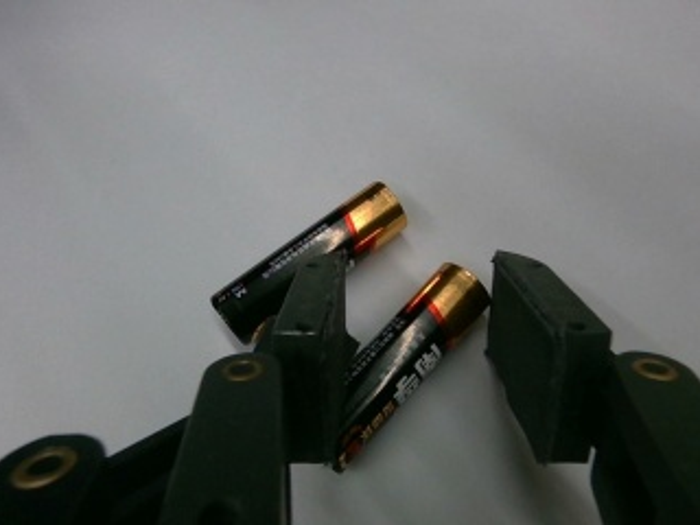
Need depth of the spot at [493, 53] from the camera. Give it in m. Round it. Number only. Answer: 0.15
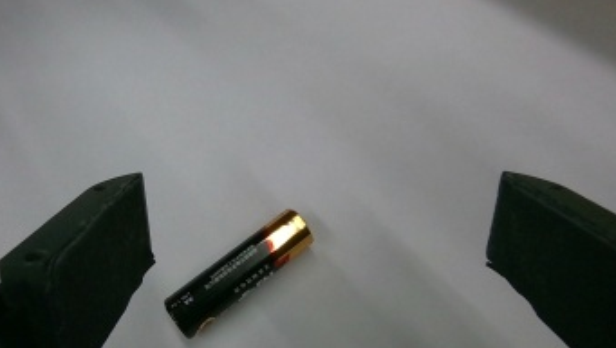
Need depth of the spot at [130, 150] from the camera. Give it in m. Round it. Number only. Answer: 0.15
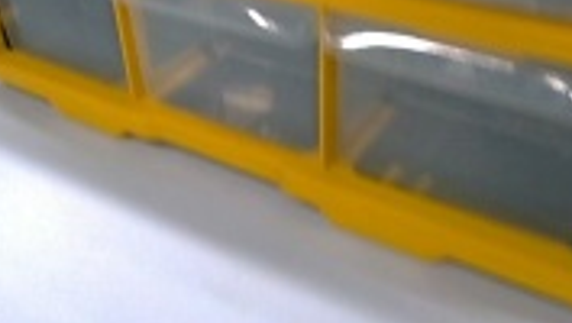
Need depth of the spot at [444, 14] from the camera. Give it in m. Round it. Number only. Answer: 0.25
